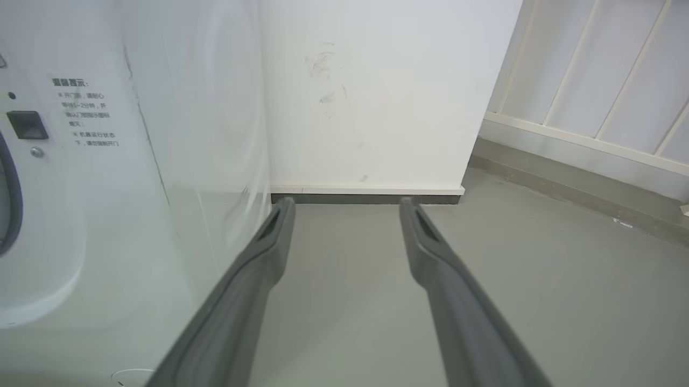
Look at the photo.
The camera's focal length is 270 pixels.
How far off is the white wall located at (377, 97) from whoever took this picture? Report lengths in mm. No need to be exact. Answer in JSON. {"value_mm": 782}
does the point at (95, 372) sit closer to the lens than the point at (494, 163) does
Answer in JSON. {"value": true}
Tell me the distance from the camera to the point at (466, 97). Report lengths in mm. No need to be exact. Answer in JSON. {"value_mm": 792}
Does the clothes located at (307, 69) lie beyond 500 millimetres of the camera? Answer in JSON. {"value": null}
